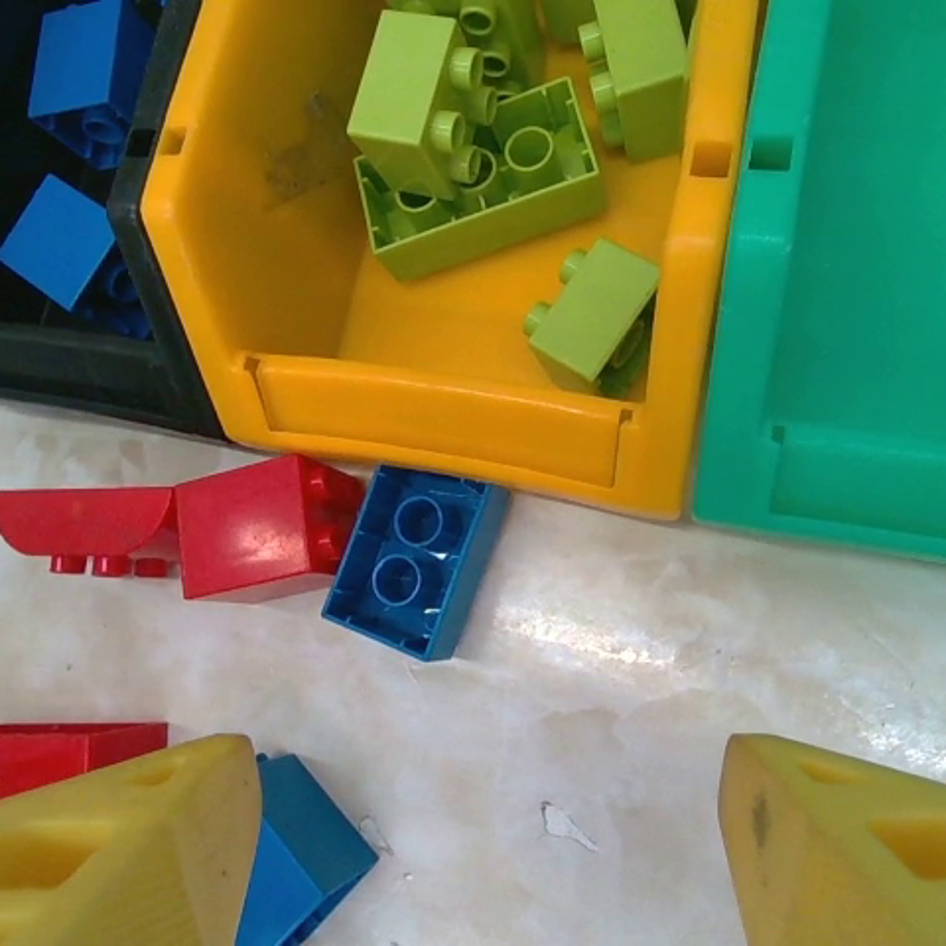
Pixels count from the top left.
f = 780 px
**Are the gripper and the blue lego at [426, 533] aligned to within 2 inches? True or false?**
true

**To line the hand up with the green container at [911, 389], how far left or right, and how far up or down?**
right 4.0 inches, up 0.5 inches

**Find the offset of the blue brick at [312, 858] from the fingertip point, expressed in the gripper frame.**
left 1.7 inches, down 3.6 inches, forward 2.4 inches

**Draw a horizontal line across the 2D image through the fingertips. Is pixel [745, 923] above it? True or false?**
false

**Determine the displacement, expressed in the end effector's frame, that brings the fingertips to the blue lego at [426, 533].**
left 0.6 inches, down 1.2 inches, forward 4.5 inches

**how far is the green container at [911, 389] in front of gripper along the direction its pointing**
~4.2 inches

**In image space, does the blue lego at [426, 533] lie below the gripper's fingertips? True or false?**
false

